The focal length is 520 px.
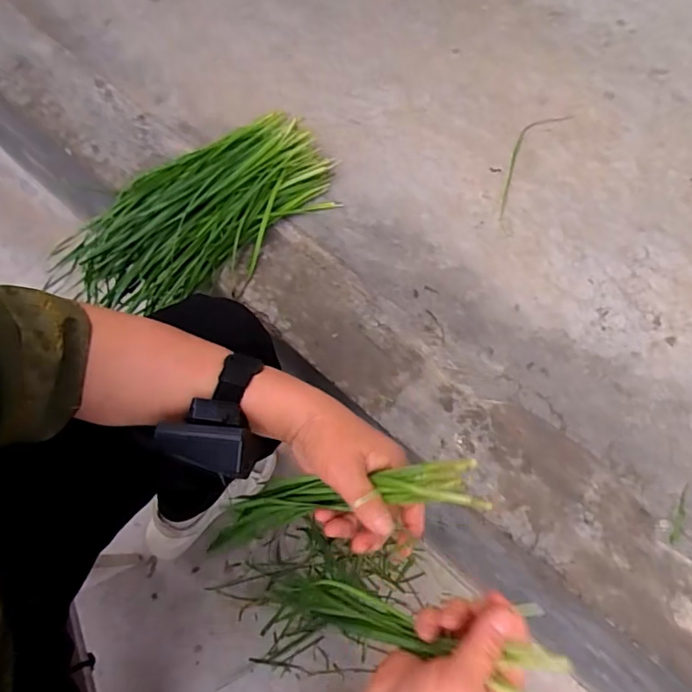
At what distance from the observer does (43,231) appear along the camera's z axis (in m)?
1.148

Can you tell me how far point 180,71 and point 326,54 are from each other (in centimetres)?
21.9

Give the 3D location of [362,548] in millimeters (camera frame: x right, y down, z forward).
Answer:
(11, 137, 347)

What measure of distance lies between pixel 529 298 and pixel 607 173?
22.7 cm

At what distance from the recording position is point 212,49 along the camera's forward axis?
818 millimetres

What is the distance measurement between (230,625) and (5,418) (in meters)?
0.544

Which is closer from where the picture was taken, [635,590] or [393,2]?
[635,590]

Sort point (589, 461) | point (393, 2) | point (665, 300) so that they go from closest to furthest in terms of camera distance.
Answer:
point (589, 461), point (665, 300), point (393, 2)

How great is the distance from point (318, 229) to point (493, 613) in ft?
1.537

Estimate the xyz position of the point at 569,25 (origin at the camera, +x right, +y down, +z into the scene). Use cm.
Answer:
(34.0, -48.8, 81.5)

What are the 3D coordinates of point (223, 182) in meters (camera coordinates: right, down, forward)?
(-0.143, -0.190, 0.613)

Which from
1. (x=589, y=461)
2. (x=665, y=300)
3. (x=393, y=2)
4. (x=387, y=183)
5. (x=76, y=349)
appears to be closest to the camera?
(x=76, y=349)

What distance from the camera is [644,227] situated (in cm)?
63.7

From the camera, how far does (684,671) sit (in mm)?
422

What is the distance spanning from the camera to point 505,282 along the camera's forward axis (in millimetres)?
599

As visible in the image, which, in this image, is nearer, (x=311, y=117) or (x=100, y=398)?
(x=100, y=398)

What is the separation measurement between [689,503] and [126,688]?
74.5cm

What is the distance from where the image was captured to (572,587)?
44.9 centimetres

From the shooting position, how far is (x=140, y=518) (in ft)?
2.674

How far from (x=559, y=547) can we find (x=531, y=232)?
0.364m

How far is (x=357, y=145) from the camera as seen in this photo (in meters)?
0.708

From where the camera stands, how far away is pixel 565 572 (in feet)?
1.493

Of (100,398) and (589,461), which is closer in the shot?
(100,398)
